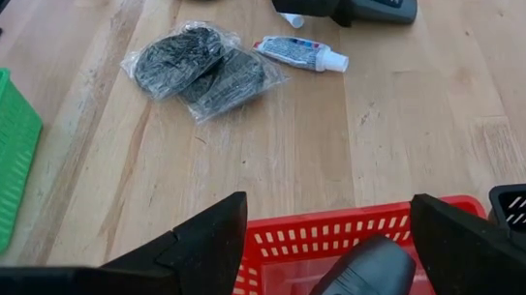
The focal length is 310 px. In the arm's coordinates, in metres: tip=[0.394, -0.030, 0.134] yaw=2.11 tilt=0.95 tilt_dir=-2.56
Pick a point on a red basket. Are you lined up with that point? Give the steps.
Red basket: pixel (295, 245)
Going straight down, the gripper lands at: (324, 268)
Gap right in the picture ≈ -0.018 m
Gap up in the picture ≈ 0.015 m
Picture right, in the arm's axes = (cos(yaw), sin(yaw)) = (cos(2.11), sin(2.11)) = (-0.513, 0.858)
Picture up, in the arm's axes = (-sin(yaw), cos(yaw)) = (-0.858, -0.513)
Move = gap right · picture right + gap up · picture up = -0.018 · (-0.513, 0.858) + 0.015 · (-0.858, -0.513) = (-0.004, -0.023) m
Goal = tip + move = (0.394, -0.030) + (-0.004, -0.023) = (0.390, -0.053) m
Distance to move = √((-0.004)² + (-0.023)²) = 0.023 m
Lined up (within 0.02 m)? 0.023 ≥ 0.02, so no
